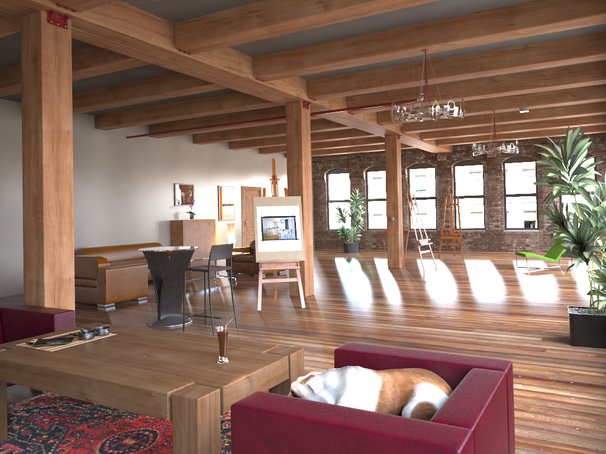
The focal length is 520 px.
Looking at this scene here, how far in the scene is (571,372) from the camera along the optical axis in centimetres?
417

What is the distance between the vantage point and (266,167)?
1608 centimetres

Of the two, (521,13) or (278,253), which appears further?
(278,253)

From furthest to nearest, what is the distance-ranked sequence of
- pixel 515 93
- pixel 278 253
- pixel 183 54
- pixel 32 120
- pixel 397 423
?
1. pixel 515 93
2. pixel 278 253
3. pixel 183 54
4. pixel 32 120
5. pixel 397 423

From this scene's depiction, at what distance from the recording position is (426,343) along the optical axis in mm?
5171

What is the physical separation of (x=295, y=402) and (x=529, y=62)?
5996 millimetres

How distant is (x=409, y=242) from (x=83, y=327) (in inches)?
556

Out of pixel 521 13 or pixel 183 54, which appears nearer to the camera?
pixel 521 13

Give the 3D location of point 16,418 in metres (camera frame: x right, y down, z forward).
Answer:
(-1.87, 1.41, 3.42)

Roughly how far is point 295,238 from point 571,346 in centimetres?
375

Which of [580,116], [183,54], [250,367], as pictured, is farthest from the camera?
[580,116]

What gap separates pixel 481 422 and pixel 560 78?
720 cm

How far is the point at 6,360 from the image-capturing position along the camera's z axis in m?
2.86

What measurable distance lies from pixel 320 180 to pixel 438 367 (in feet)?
52.8

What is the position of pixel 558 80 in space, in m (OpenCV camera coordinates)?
(3.78, -1.82, 7.77)

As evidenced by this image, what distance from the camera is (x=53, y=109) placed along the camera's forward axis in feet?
14.7

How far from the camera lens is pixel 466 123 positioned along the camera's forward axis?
37.0 ft

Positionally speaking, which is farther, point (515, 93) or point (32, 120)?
point (515, 93)

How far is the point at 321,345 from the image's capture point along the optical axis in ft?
17.0

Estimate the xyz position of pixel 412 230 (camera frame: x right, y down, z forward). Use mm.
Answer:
(3506, 901, 16834)

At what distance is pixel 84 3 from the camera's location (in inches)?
174

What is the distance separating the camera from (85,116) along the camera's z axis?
1046 centimetres

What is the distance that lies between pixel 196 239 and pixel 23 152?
8.18m
